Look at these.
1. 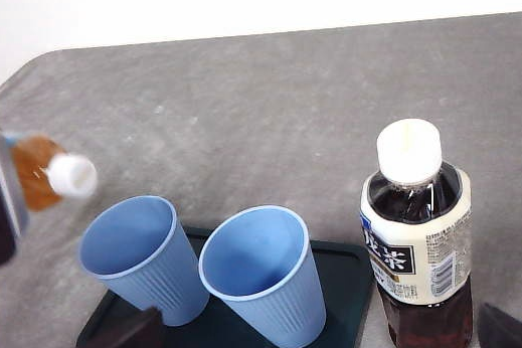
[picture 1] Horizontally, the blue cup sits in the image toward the left.
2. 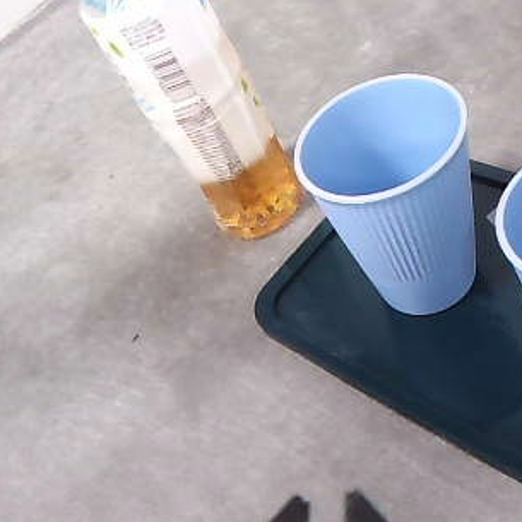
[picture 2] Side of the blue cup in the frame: right.
